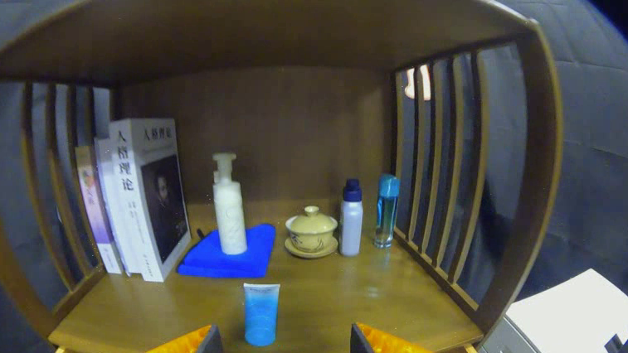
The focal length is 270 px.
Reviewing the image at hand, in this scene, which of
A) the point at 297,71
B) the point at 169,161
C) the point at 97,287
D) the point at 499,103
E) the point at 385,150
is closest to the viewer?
the point at 97,287

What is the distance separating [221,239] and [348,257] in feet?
0.705

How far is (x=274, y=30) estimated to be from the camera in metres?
0.289

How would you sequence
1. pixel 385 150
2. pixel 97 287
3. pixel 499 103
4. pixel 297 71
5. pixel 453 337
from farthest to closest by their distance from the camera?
pixel 499 103 > pixel 385 150 > pixel 297 71 > pixel 97 287 > pixel 453 337

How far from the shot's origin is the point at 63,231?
0.251 m

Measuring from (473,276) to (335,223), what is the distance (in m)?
0.996

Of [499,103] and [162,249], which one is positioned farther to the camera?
[499,103]

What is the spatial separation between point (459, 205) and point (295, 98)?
0.349 meters

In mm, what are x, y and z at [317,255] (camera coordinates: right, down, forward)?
(7, 145, 419)

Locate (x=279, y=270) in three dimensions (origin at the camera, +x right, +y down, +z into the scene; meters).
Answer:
(-0.050, 0.164, 0.389)

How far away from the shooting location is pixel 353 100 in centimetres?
50.8

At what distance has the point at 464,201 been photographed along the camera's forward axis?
1.061 ft

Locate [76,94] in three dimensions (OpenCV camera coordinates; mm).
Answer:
(-359, -174, 286)

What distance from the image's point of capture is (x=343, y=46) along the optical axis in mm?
364

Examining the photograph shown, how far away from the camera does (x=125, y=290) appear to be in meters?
0.296

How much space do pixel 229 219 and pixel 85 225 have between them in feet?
0.796

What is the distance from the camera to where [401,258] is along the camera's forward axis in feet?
1.393

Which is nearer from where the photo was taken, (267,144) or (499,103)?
(267,144)

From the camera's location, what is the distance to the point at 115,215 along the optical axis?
1.027ft

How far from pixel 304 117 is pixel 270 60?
0.138 m

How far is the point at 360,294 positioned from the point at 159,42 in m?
0.458

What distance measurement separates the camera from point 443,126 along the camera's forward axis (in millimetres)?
370

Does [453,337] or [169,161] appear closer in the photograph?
[453,337]
